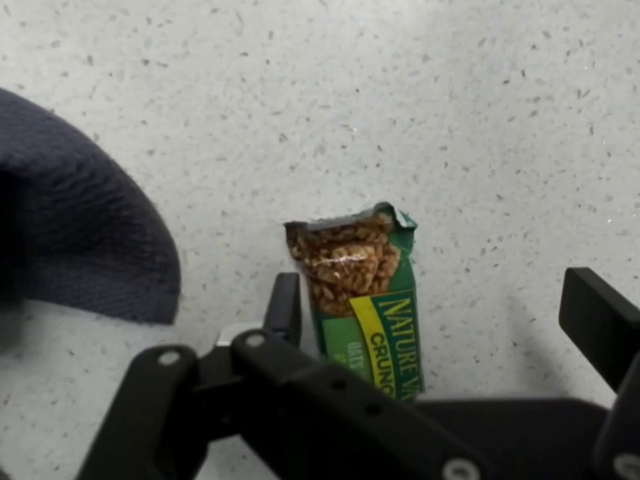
**For the log: distance between point (5,323) and the dark grey cloth seen at (75,220)?
1: 1.0 inches
2: 0.7 inches
3: 1.7 inches
4: 2.7 inches**
4

**Find the distance between the dark grey cloth seen at (75,220) and the camera.
1: 10.8 inches
2: 6.8 inches
3: 4.2 inches**
2

**Need depth of point (455,413) from the camera.
1: 16.1 inches
2: 3.7 inches
3: 6.0 inches
4: 9.8 inches**
2

**i need the depth for point (601,94)
1: 11.6 inches
2: 7.5 inches
3: 4.8 inches**
2

**Quick one: depth of point (5,323)?
1: 1.9 inches
2: 8.0 inches
3: 4.9 inches
4: 3.1 inches**
2

**I want to know how far point (60,63) is from the camera.
1: 5.0 inches
2: 7.3 inches
3: 10.5 inches**
2

